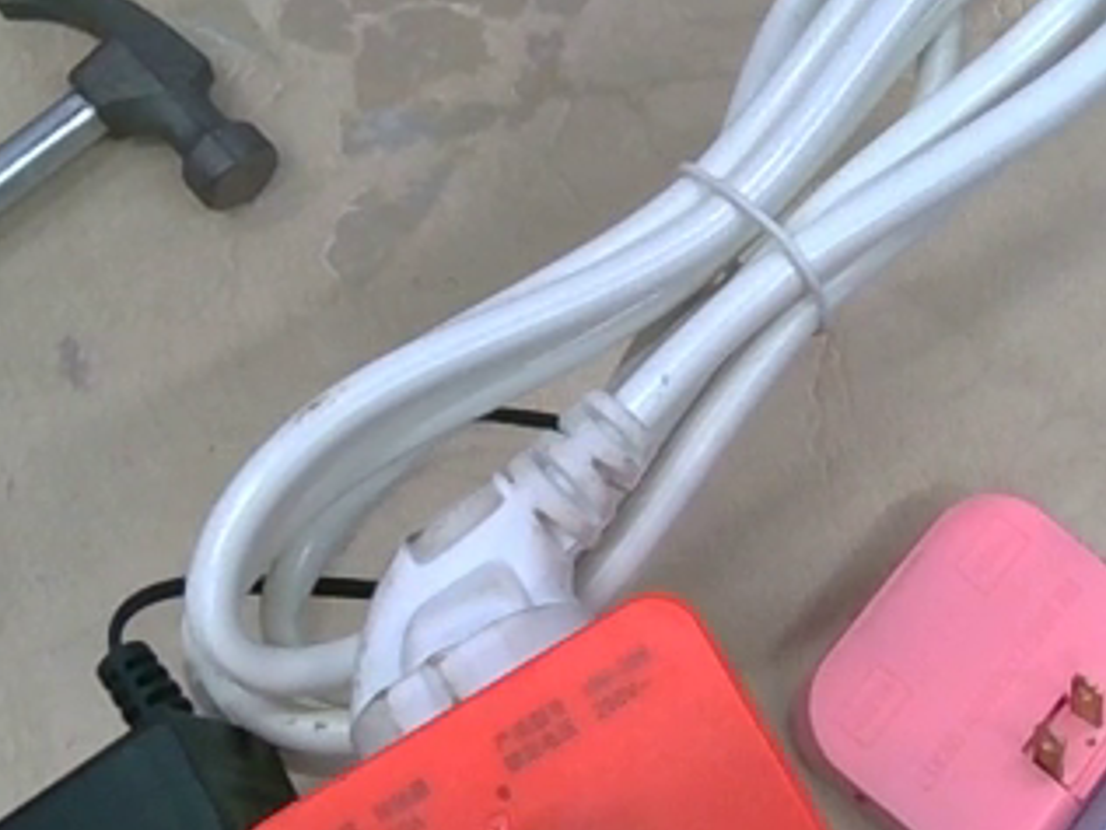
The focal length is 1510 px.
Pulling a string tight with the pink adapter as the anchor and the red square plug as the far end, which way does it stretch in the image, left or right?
left

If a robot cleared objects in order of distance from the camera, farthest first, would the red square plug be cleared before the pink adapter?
no

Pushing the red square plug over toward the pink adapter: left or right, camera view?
right

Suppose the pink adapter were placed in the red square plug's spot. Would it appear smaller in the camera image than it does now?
no

